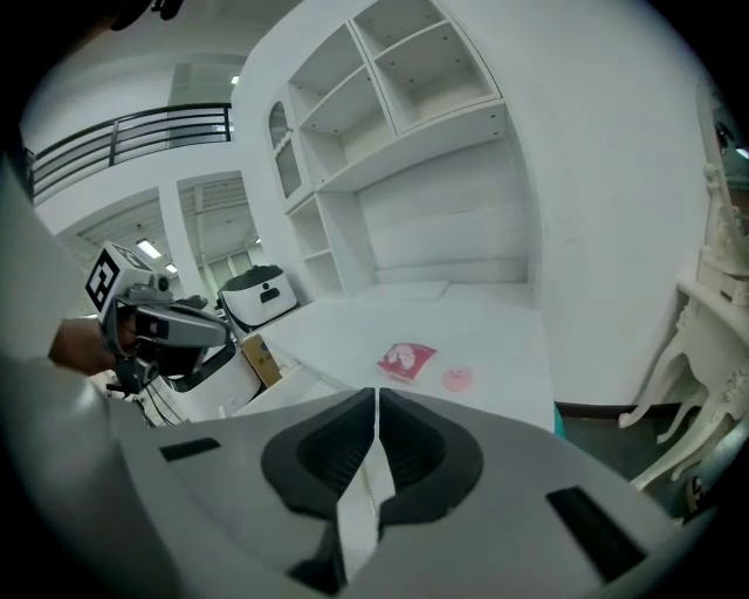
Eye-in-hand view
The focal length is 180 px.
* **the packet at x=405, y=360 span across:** 2.7 in
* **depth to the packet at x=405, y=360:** 12.0 in
